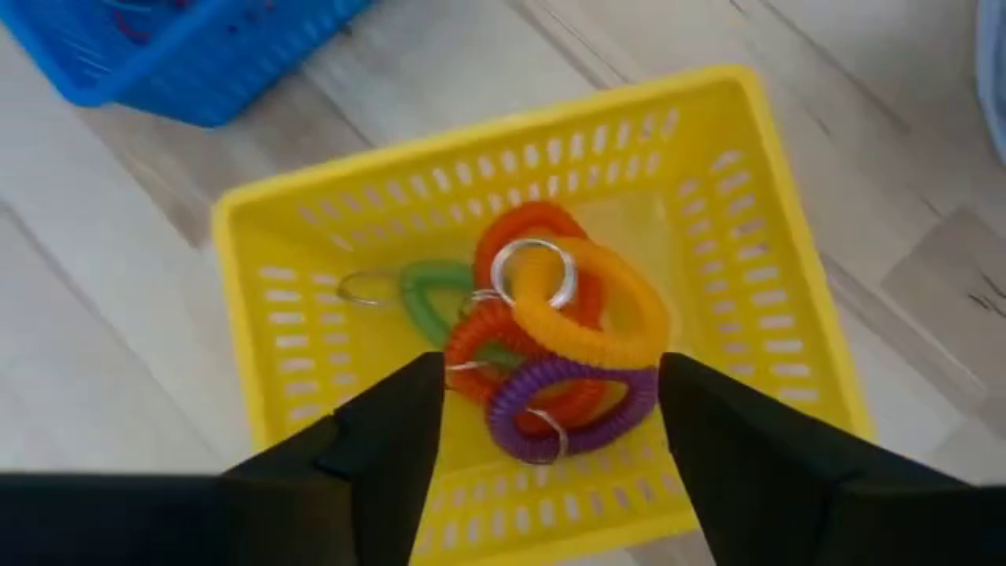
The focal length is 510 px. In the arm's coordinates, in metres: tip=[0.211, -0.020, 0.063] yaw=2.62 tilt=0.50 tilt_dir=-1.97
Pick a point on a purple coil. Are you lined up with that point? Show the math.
Purple coil: at (539, 374)
Where the gripper would land: (549, 366)
Offset right in the image ≈ -0.003 m
Offset up in the image ≈ -0.003 m
Image right, in the arm's axes = (cos(yaw), sin(yaw)) = (cos(2.62), sin(2.62)) = (-0.867, 0.498)
Image up, in the arm's axes = (-sin(yaw), cos(yaw)) = (-0.498, -0.867)
Move = offset right · image right + offset up · image up = -0.003 · (-0.867, 0.498) + (-0.003) · (-0.498, -0.867) = (0.004, 0.001) m
Goal = tip + move = (0.211, -0.020) + (0.004, 0.001) = (0.215, -0.019) m
Length of the move = √(0.004² + 0.001²) = 0.004 m
Lined up (within 0.02 m)? 0.004 < 0.02, so yes
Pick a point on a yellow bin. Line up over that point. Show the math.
Yellow bin: at (654, 156)
Where the gripper would land: (549, 366)
Offset right in the image ≈ 0.035 m
Offset up in the image ≈ 0.067 m
Image right, in the arm's axes = (cos(yaw), sin(yaw)) = (cos(2.62), sin(2.62)) = (-0.867, 0.498)
Image up, in the arm's axes = (-sin(yaw), cos(yaw)) = (-0.498, -0.867)
Move = offset right · image right + offset up · image up = 0.035 · (-0.867, 0.498) + 0.067 · (-0.498, -0.867) = (-0.064, -0.041) m
Goal = tip + move = (0.211, -0.020) + (-0.064, -0.041) = (0.147, -0.061) m
Length of the move = √((-0.064)² + (-0.041)²) = 0.076 m
Lined up before the move (within 0.02 m)? 0.076 ≥ 0.02, so no
